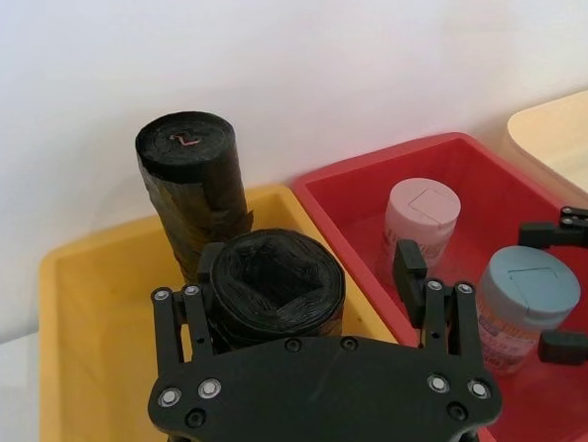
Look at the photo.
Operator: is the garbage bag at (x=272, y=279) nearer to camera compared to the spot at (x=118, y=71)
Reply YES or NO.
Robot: YES.
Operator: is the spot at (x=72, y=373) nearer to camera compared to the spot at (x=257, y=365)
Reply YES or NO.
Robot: NO.
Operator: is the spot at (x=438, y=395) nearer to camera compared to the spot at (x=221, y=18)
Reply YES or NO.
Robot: YES.
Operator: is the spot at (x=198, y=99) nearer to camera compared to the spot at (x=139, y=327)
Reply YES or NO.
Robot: YES.
